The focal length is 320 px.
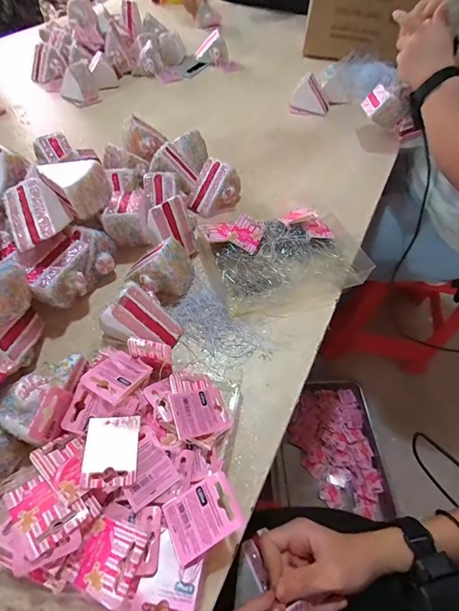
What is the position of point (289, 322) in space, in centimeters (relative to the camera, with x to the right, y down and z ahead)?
(7.8, 2.2, 41.5)

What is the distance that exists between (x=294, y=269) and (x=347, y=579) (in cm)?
35.0

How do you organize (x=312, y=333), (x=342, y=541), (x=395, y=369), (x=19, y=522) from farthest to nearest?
(x=395, y=369), (x=312, y=333), (x=342, y=541), (x=19, y=522)

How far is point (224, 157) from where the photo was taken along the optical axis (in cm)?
62.6

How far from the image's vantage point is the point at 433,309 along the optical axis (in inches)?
41.03

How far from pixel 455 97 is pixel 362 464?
89.5cm

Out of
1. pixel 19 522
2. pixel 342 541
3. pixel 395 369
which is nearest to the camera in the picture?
pixel 19 522

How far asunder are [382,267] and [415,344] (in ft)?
1.65

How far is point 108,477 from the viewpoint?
275 mm

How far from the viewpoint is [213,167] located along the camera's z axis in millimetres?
510

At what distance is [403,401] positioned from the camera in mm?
1247

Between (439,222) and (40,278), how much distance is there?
2.319ft

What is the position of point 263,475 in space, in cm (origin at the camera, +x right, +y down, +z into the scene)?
(3.4, 16.6, 31.4)

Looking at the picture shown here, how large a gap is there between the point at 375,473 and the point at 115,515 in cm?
87.3

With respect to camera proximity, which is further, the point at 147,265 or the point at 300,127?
the point at 300,127

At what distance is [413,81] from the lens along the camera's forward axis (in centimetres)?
57.6

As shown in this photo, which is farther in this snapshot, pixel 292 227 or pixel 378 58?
pixel 378 58

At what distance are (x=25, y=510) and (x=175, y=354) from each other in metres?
0.19

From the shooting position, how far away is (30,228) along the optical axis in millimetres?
357

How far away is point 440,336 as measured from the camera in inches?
44.81

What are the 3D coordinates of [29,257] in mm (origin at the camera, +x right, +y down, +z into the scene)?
(-233, -57, 374)

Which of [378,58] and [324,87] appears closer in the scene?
[324,87]

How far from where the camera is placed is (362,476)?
2.987ft
